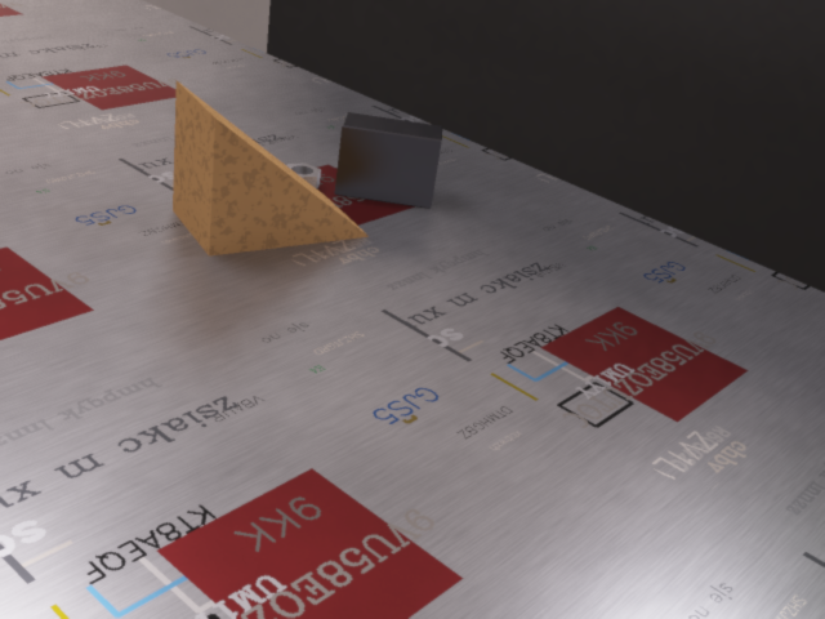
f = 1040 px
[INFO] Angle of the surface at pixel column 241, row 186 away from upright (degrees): 0°
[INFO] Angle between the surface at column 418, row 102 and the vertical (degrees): 0°
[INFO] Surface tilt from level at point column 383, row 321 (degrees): 0°
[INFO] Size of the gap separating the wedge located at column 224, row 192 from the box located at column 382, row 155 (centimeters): 0.6 centimeters
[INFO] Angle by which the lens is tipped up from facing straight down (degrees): 61°
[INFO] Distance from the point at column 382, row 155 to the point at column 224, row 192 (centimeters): 11.5 centimeters
